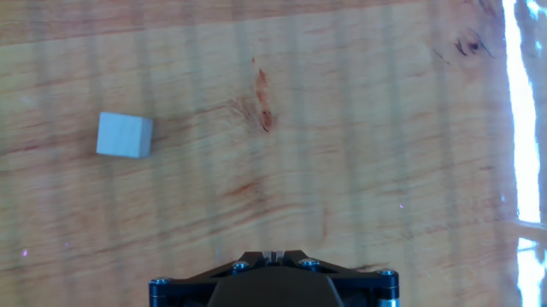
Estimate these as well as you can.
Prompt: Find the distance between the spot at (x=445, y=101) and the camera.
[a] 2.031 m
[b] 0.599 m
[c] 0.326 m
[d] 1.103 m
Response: c

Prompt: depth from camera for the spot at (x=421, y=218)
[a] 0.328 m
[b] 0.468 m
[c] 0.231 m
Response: a

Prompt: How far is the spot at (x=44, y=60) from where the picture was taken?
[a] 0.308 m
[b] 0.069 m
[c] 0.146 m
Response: a

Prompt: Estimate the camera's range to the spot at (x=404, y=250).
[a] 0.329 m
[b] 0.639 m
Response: a

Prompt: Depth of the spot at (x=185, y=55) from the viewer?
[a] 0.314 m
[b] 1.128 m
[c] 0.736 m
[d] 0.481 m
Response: a

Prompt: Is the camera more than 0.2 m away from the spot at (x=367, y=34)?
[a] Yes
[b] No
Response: a

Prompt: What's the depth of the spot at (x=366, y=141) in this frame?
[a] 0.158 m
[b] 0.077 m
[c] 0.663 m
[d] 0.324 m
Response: d

